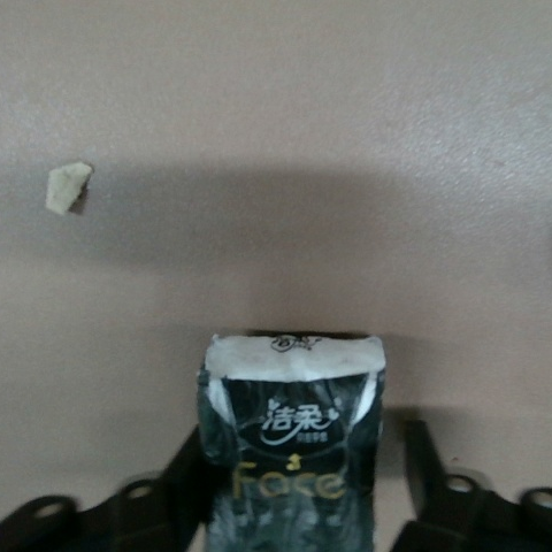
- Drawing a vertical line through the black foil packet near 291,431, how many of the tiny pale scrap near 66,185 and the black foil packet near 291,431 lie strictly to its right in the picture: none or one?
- none
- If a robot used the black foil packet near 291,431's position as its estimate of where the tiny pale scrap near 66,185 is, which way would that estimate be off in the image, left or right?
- right
